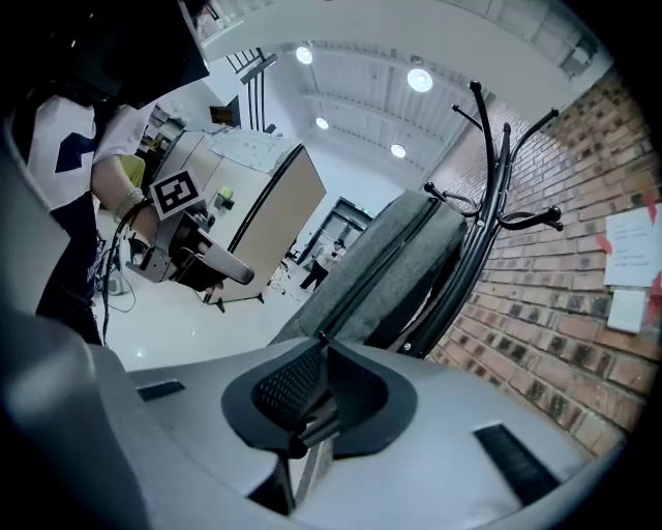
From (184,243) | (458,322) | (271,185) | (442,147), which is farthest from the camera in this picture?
(442,147)

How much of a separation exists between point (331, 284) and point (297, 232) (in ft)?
6.257

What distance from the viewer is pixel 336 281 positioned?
0.137 metres

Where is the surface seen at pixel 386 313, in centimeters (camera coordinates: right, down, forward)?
(5.0, 4.3, 12.5)

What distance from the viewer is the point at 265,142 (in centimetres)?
122.2

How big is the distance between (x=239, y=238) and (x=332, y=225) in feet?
14.408

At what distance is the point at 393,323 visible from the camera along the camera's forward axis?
0.512 ft

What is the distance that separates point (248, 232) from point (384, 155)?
19.242 feet

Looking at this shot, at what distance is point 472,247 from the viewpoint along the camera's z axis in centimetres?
20.2

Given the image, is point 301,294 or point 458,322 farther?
point 301,294

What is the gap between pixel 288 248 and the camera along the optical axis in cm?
203.2

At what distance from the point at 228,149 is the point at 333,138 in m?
5.422

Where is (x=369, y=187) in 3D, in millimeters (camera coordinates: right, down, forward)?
(1459, -2589, 5008)

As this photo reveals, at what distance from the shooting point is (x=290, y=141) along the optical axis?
3.814 ft

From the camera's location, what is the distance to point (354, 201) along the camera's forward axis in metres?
5.117

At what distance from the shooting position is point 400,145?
4.151 m

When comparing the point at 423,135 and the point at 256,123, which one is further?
the point at 423,135

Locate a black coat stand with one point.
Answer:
[498, 175]
